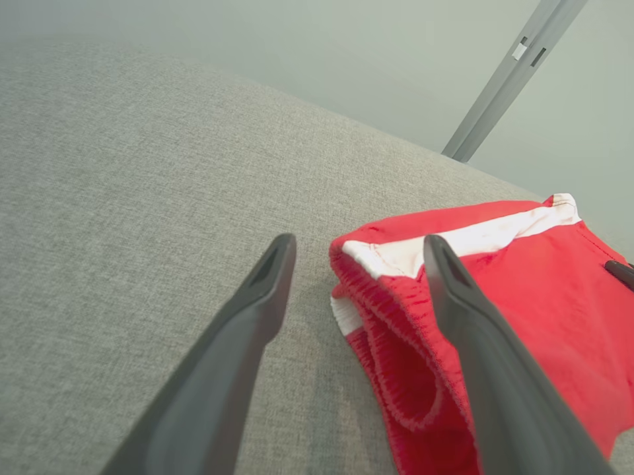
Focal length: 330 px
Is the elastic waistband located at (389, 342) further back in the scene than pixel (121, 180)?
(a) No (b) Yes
(a) No
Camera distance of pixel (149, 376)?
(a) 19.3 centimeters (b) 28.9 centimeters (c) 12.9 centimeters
(c) 12.9 centimeters
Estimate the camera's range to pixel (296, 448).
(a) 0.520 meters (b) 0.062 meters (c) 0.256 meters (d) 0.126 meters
(d) 0.126 meters
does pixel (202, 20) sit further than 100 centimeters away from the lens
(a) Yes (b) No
(b) No
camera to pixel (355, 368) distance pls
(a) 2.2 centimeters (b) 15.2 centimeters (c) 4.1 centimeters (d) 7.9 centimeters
(b) 15.2 centimeters
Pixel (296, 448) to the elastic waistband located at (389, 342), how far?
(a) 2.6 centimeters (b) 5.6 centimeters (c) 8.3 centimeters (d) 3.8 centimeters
(b) 5.6 centimeters
